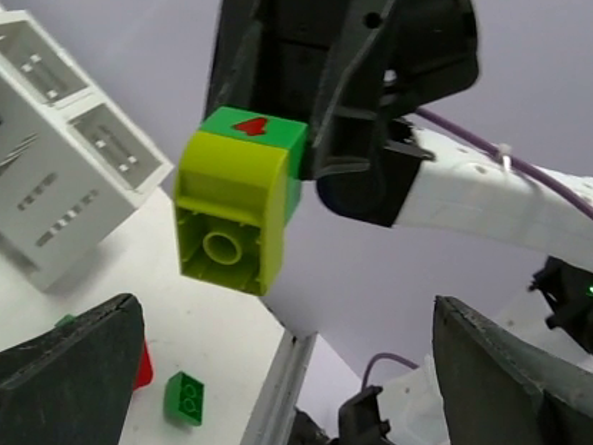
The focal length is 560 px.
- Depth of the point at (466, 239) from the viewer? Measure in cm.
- 78.7 centimeters
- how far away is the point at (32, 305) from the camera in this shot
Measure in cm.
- 48.2 centimeters
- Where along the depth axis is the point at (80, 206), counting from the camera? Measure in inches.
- 18.1 inches
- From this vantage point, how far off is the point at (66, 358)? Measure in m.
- 0.103 meters
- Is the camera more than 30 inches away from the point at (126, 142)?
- no
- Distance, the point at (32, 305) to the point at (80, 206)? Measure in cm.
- 10.1 centimeters
